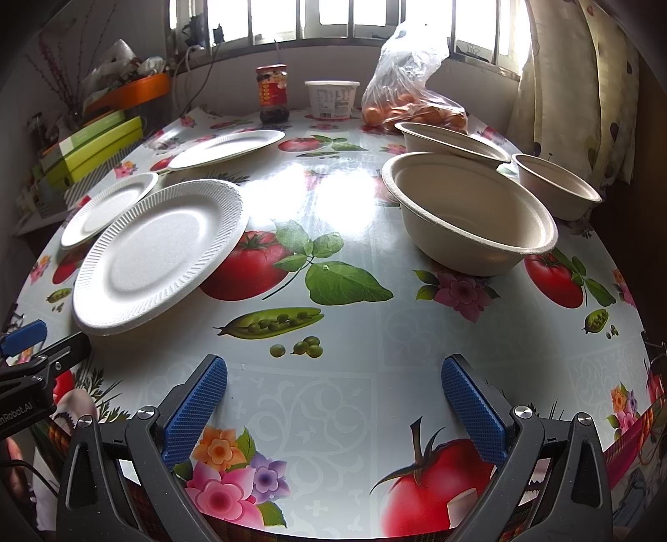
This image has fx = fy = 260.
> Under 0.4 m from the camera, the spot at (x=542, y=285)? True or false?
True
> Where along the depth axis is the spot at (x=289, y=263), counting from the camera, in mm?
162
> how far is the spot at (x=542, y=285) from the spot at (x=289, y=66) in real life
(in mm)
751
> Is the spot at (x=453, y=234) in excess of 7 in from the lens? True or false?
False
